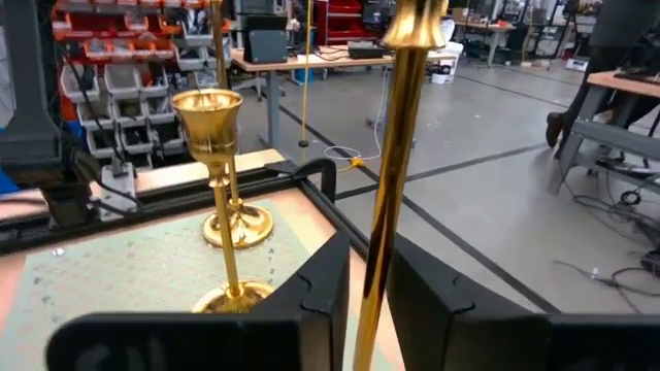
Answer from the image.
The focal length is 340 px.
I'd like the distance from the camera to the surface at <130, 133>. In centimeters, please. The depth is 189.8 centimeters.
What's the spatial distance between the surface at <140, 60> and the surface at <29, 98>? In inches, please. Estimated: 65.9 inches.
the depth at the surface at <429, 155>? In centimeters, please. Close to 288.3 centimeters.
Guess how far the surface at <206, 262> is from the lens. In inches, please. Around 11.3 inches.
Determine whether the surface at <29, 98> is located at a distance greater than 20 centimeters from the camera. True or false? True
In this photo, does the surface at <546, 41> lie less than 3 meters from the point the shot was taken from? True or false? False
